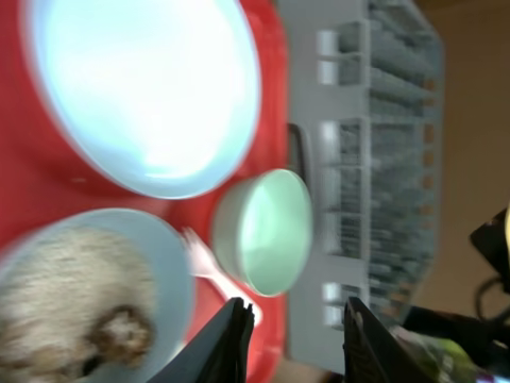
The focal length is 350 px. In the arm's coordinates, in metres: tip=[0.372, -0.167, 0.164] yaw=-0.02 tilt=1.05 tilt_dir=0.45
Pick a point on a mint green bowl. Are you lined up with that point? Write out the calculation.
Mint green bowl: pixel (262, 223)
Where the gripper would land, going straight down: (37, 243)
Gap right in the image ≈ 0.212 m
Gap up in the image ≈ -0.015 m, after correcting for the viewing angle (in raw pixels, the point is above the landing spot)
Image right, in the arm's axes = (cos(yaw), sin(yaw)) = (cos(-0.02), sin(-0.02)) = (1.000, -0.020)
Image up, in the arm's axes = (-sin(yaw), cos(yaw)) = (0.020, 1.000)
Move = gap right * image right + gap up * image up = 0.212 * (1.000, -0.020) + (-0.015) * (0.020, 1.000) = (0.212, -0.019) m
New position = tip + move = (0.372, -0.167) + (0.212, -0.019) = (0.584, -0.186) m
Distance to move = sqrt(0.212^2 + (-0.019)^2) = 0.213 m
Lined up (within 0.02 m)? 0.213 >= 0.02, so no
